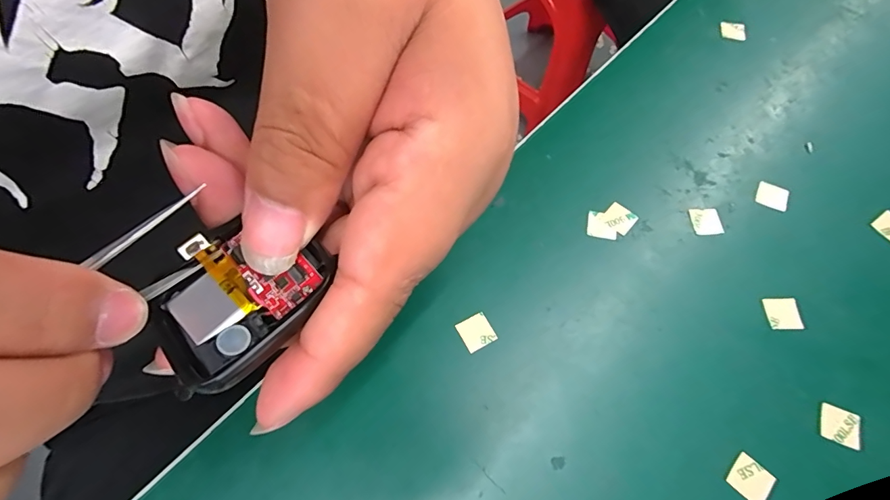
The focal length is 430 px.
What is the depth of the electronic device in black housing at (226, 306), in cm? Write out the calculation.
Edges: (139, 291), (326, 291)
True size ≈ 4.6 cm
Size in pixels = 326 - 139 = 187 px
Distance = focal length · true size / size in pixels = 430 · 4.6 / 187 = 10.6 cm
